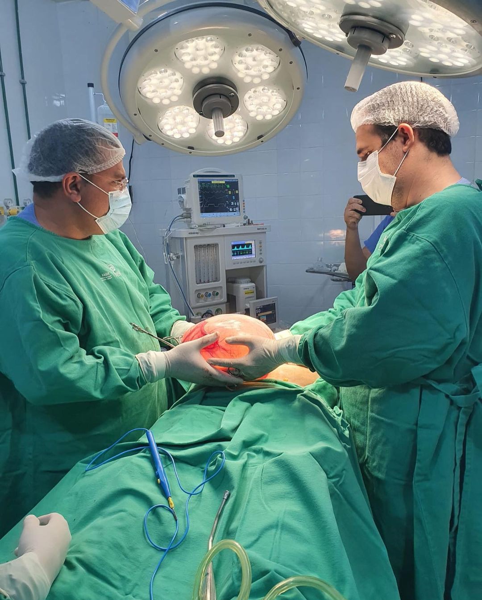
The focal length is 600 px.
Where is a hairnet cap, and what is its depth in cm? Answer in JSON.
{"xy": [68, 151], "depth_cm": 137.4}
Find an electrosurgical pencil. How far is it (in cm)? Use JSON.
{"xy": [159, 471], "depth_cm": 106.6}
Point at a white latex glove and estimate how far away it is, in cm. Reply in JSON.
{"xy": [185, 364], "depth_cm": 139.1}
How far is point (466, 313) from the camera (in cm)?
110.0
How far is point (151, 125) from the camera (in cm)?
124.7
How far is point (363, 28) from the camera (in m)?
0.953
